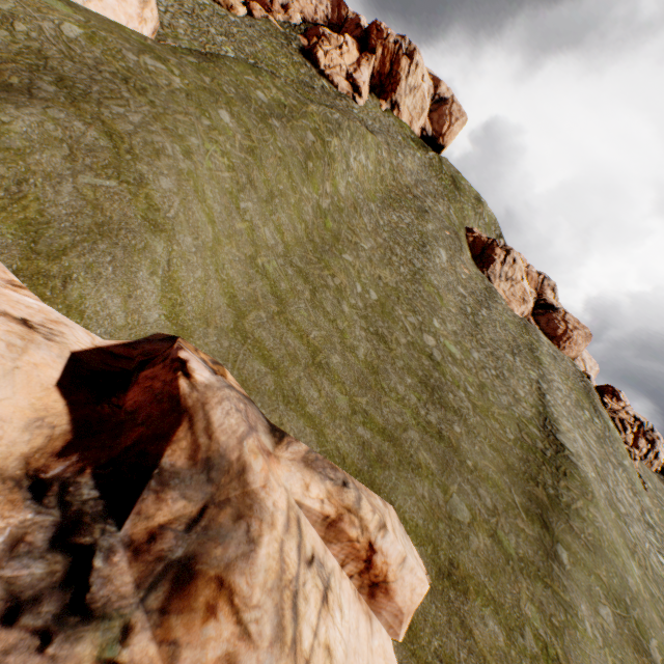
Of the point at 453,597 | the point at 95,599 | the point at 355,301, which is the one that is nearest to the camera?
the point at 95,599

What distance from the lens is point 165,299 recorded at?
1143cm

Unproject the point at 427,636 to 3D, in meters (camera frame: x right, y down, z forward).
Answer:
(2.98, 9.46, 10.31)

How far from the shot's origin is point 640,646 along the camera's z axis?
15.5 meters

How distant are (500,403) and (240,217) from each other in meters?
22.7

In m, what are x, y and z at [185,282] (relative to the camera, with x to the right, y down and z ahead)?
(-5.42, -1.82, 12.26)

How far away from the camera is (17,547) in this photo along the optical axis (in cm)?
506

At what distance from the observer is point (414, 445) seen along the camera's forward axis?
16.7m

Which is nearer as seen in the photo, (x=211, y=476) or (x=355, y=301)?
(x=211, y=476)

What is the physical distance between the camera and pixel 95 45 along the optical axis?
50.0 feet

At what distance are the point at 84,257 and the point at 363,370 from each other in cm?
1338

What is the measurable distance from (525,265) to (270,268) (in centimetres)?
7072

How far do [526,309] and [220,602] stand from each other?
53.3 meters

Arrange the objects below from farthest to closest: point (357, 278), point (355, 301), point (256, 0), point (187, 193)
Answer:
point (256, 0)
point (357, 278)
point (355, 301)
point (187, 193)

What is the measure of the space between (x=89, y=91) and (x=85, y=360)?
1161 centimetres

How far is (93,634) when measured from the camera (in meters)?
4.78

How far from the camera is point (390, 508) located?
36.8 feet

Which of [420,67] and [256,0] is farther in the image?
[420,67]

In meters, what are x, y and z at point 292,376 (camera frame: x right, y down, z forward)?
(-1.76, 1.94, 14.60)

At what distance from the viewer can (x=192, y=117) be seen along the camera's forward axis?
1666 cm

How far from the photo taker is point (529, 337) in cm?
4175

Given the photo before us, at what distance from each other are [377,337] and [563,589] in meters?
15.1

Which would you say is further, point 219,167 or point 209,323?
point 219,167
